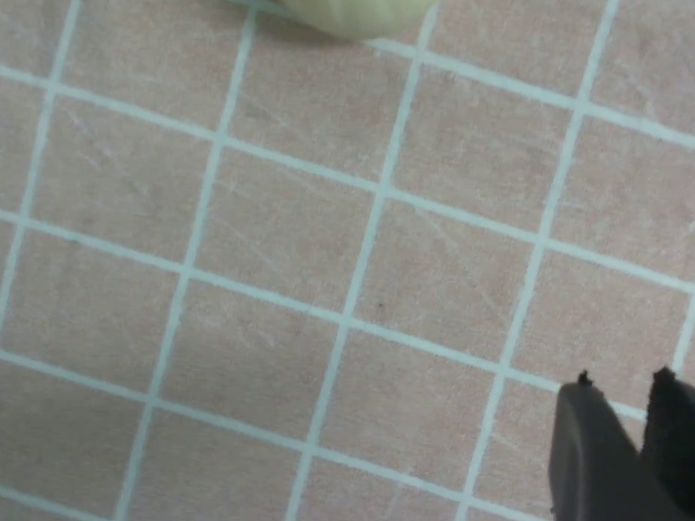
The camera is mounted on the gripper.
**How far from the camera would you say pixel 176,275 is? Answer in inches. A rough figure will do.**
Close to 8 inches.

**How far from the camera would you say pixel 245,210 is? Answer in inches. A rough figure will do.**
Close to 8 inches.

**How far from the camera would you say pixel 655,179 is? Answer in inches. A rough figure will do.**
Close to 8 inches.

